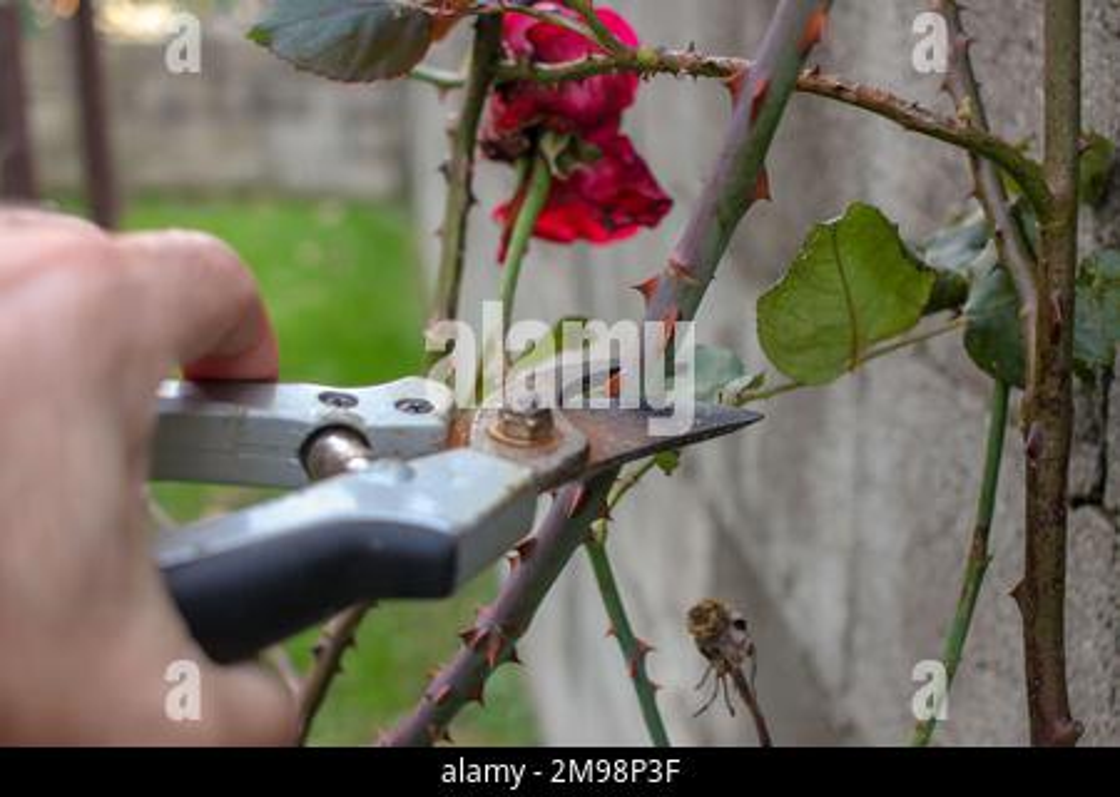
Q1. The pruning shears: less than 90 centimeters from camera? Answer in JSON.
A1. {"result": true}

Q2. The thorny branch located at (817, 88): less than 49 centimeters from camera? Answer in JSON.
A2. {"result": false}

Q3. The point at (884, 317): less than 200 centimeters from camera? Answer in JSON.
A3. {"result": true}

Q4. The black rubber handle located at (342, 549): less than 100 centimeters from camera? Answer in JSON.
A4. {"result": true}

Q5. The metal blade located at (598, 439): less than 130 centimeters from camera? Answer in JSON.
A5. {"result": true}

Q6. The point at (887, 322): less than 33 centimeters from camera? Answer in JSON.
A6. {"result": false}

